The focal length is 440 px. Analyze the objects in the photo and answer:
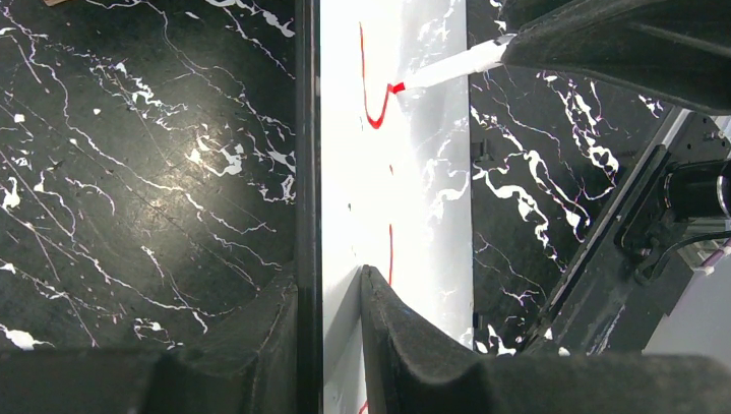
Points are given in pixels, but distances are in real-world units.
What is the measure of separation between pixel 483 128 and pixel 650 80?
0.268 metres

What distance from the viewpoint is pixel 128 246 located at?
30.6 cm

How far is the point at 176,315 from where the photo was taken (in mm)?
316

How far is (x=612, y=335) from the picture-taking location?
1.548 ft

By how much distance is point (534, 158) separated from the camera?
443mm

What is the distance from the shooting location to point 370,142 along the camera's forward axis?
0.508ft

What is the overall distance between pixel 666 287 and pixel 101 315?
56.1 centimetres

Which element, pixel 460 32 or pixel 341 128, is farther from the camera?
pixel 460 32

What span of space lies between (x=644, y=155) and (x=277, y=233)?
0.409m

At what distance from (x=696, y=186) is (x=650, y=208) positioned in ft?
0.145

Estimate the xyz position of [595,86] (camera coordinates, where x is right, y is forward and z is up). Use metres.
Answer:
(0.240, 0.476, 0.125)

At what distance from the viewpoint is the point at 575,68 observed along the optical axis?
6.20 inches

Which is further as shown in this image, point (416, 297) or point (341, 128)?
point (416, 297)

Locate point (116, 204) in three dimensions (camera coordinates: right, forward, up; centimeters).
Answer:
(-18.0, 30.5, 0.1)

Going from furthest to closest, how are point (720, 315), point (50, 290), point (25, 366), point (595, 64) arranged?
point (720, 315)
point (50, 290)
point (595, 64)
point (25, 366)

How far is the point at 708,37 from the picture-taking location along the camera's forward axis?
0.137m

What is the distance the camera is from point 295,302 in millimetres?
111

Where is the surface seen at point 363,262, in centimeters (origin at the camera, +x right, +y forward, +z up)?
(-0.1, 14.4, -1.8)

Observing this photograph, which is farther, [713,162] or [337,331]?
[713,162]

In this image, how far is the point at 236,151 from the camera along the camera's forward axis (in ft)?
1.107

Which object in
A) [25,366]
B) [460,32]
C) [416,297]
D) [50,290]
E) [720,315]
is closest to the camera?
[25,366]

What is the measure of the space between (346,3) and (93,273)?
0.270 meters

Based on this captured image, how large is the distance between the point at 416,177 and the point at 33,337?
0.283 meters
